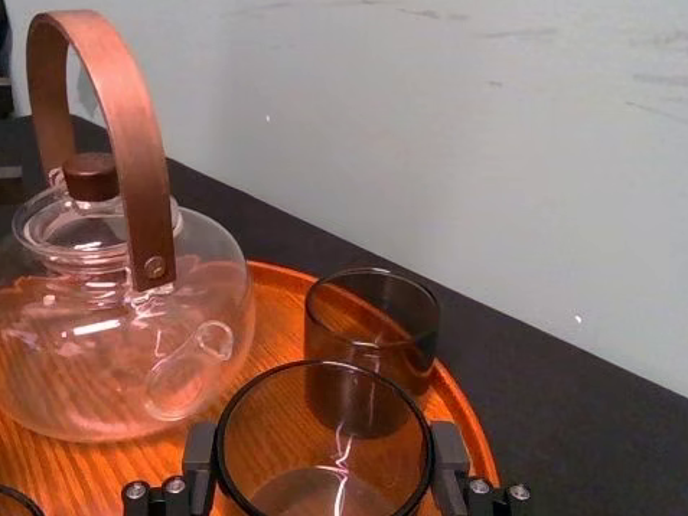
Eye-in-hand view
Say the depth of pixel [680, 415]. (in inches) Around 12.5 inches.
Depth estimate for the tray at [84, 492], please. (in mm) The camera is 241 millimeters from the tray at [84, 492].
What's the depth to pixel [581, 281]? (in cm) I'd say 36.3 centimeters.
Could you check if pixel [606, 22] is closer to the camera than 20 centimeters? no
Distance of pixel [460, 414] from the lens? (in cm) 28.7 centimeters, roughly.
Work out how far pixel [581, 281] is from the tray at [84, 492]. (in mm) Around 303 millimeters, point to point.
